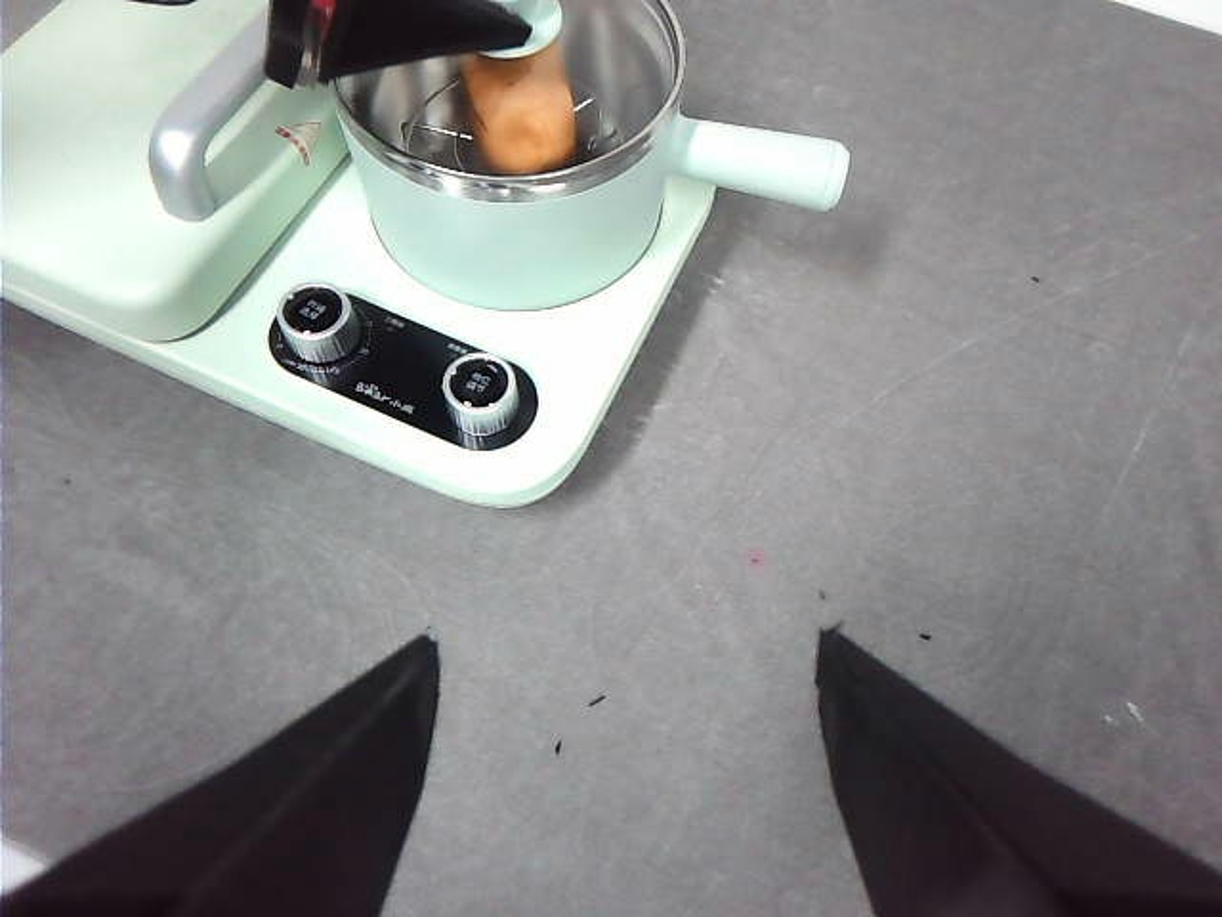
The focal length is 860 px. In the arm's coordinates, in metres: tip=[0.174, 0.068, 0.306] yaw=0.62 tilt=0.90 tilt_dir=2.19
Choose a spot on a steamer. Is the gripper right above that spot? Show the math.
Steamer: at (516, 211)
Spot straight below the gripper: (617, 858)
Offset right in the image ~ -0.048 m
Offset up in the image ~ 0.236 m
Image right, in the arm's axes = (cos(yaw), sin(yaw)) = (cos(0.62), sin(0.62)) = (0.814, 0.581)
Image up, in the arm's axes = (-sin(yaw), cos(yaw)) = (-0.581, 0.814)
Move = offset right * image right + offset up * image up = -0.048 * (0.814, 0.581) + 0.236 * (-0.581, 0.814) = (-0.176, 0.164) m
New position = tip + move = (0.174, 0.068) + (-0.176, 0.164) = (-0.002, 0.232) m
Distance to move = sqrt((-0.176)**2 + 0.164**2) = 0.241 m
Lined up (within 0.02 m)? 0.241 >= 0.02, so no
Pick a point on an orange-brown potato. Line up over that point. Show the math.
Orange-brown potato: at (520, 113)
Spot straight below the gripper: (617, 858)
Offset right in the image ~ -0.050 m
Offset up in the image ~ 0.289 m
Image right, in the arm's axes = (cos(yaw), sin(yaw)) = (cos(0.62), sin(0.62)) = (0.814, 0.581)
Image up, in the arm's axes = (-sin(yaw), cos(yaw)) = (-0.581, 0.814)
Move = offset right * image right + offset up * image up = -0.050 * (0.814, 0.581) + 0.289 * (-0.581, 0.814) = (-0.209, 0.206) m
New position = tip + move = (0.174, 0.068) + (-0.209, 0.206) = (-0.035, 0.274) m
Distance to move = sqrt((-0.209)**2 + 0.206**2) = 0.293 m
Lined up already (within 0.02 m)? 0.293 >= 0.02, so no
